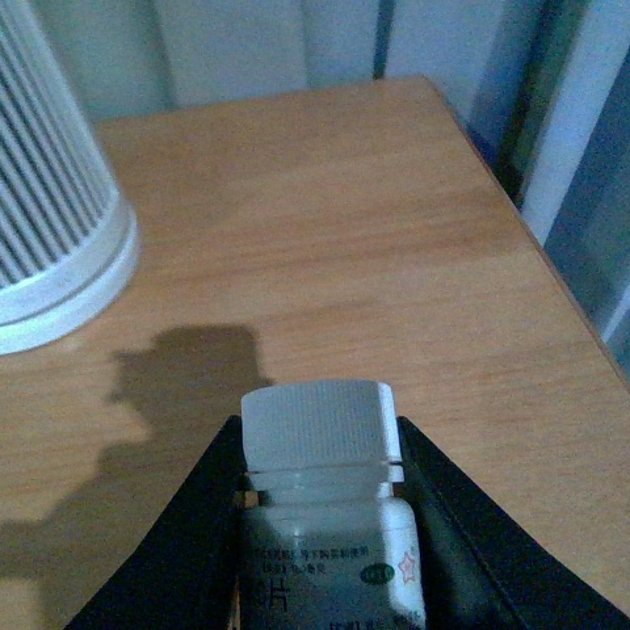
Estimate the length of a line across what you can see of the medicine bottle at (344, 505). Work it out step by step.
Physical span ≈ 2.3 cm
Edges: (257, 505), (407, 505)
Span in pixels = 407 − 257 = 150 px
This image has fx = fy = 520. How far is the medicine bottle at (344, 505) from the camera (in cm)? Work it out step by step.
Depth = focal length × physical span / span in pixels = 520 × 2.3 / 150 = 8.0 cm
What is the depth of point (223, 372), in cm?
21.0
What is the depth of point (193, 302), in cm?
23.4
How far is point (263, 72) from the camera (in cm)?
32.9
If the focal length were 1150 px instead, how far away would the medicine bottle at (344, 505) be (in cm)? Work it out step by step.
Depth = focal length × physical span / span in pixels = 1150 × 2.3 / 150 = 17.6 cm
